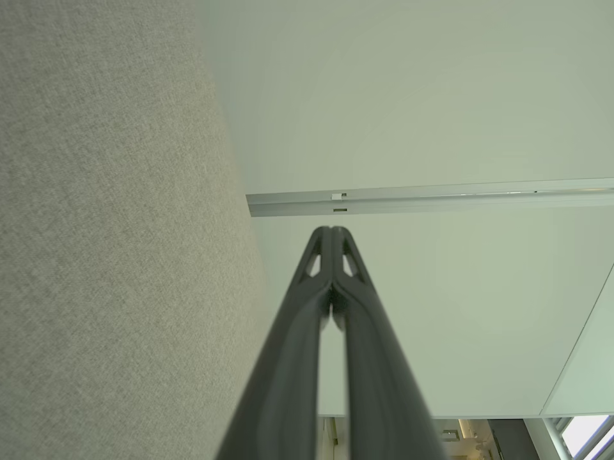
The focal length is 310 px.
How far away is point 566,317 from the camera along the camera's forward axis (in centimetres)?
85.8

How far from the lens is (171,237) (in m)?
0.249

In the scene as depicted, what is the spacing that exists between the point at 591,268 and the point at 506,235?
269 mm

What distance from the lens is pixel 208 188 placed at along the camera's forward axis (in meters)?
0.312

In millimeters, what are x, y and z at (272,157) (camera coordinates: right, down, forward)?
(-78, -172, 720)

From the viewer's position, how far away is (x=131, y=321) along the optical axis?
0.204m

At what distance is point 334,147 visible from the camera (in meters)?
0.692

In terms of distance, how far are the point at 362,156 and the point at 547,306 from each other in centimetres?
69.4

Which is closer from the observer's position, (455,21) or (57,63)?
(57,63)

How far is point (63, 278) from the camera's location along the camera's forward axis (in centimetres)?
15.8

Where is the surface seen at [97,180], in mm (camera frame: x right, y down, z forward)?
(-120, -29, 179)

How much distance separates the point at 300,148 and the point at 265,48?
214mm

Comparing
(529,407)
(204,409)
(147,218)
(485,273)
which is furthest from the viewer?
(529,407)

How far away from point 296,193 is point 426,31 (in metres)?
0.435

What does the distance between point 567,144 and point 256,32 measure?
2.270ft

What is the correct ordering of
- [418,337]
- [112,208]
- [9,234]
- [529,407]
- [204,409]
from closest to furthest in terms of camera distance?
[9,234] → [112,208] → [204,409] → [418,337] → [529,407]

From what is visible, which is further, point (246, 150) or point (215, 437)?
point (246, 150)

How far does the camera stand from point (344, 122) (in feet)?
2.160

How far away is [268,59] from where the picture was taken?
604 mm

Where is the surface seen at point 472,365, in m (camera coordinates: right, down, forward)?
(0.548, 0.447, 1.000)

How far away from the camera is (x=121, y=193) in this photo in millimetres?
196

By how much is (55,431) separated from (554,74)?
2.754ft

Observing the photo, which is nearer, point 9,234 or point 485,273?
point 9,234
